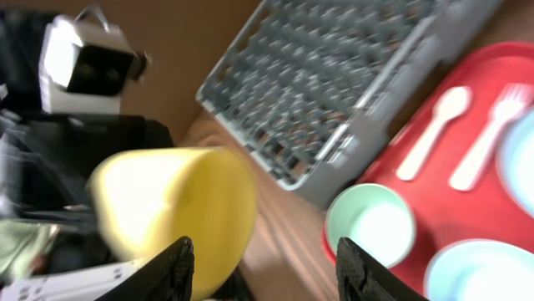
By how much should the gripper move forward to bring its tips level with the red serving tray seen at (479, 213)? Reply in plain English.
Looks like 0.201 m.
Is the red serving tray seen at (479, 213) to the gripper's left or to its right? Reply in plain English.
Looks like right.
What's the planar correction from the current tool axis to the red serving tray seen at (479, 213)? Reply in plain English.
You'd move 0.266 m right and 0.140 m down.
